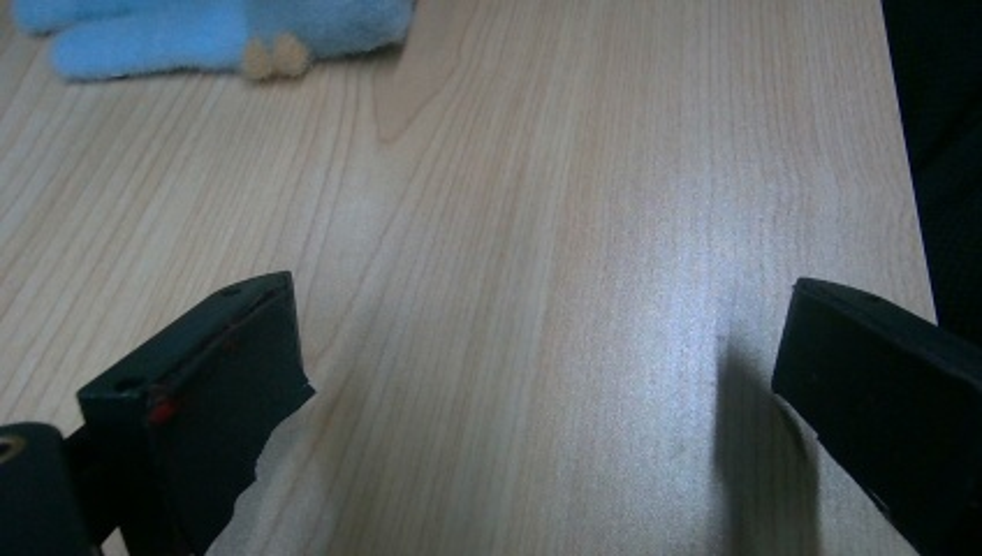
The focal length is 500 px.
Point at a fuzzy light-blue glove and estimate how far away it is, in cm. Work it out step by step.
Pixel: (123, 38)
Edges: (54, 40), (401, 40)
Size in the image = 401 - 54 = 347 px
Actual size ~ 10.2 cm
Distance from the camera = focal length * actual size / size in the image = 500 * 10.2 / 347 = 14.7 cm
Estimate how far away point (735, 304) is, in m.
0.108
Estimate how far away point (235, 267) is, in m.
0.117
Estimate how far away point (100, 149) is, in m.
0.134
